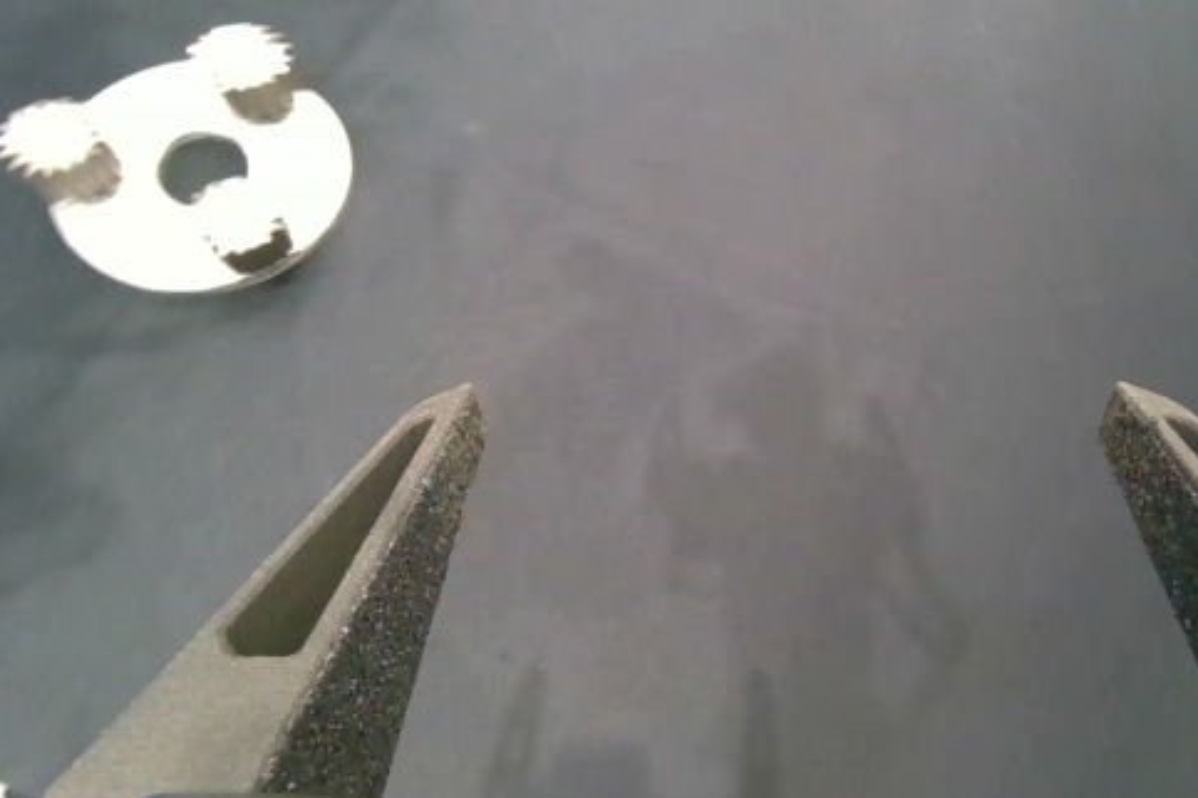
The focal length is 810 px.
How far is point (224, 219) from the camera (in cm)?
29.1
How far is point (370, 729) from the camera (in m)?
0.08
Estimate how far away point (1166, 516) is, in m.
0.10
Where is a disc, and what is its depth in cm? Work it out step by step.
Location: (301, 162)
Edge pixels: (58, 230), (335, 115)
Size in pixels = √((335 - 58)² + (230 - 115)²) = 300 px
True size ≈ 11.0 cm
Depth = focal length · true size / size in pixels = 810 · 11.0 / 300 = 29.7 cm
